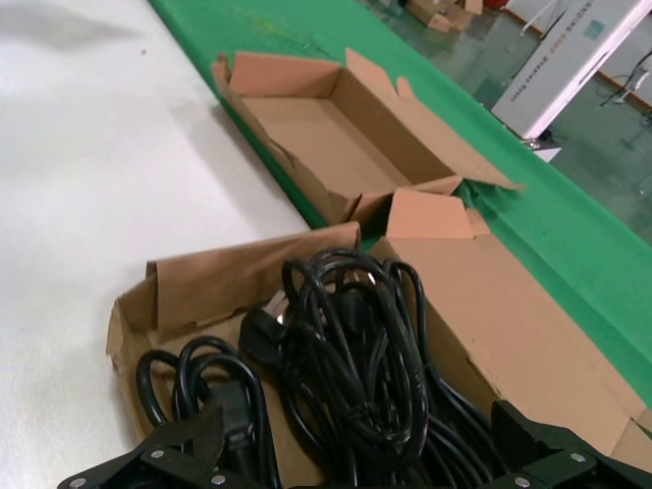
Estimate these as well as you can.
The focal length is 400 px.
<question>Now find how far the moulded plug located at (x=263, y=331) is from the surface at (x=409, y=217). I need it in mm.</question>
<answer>about 196 mm</answer>
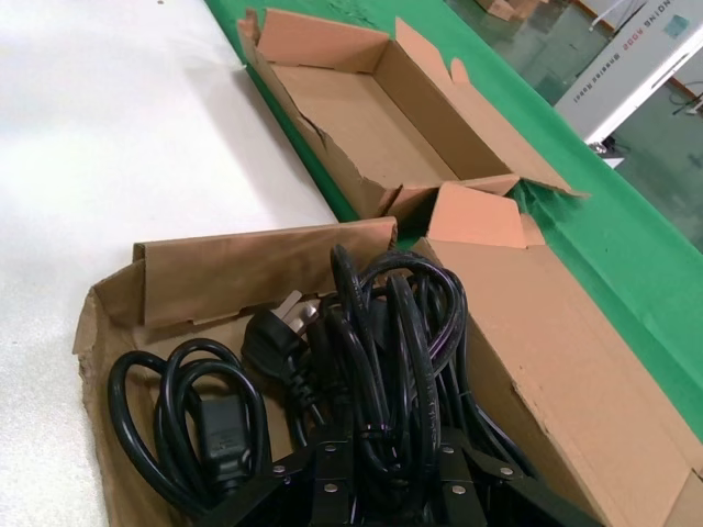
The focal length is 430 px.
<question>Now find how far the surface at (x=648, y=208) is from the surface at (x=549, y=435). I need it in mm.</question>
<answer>about 569 mm</answer>
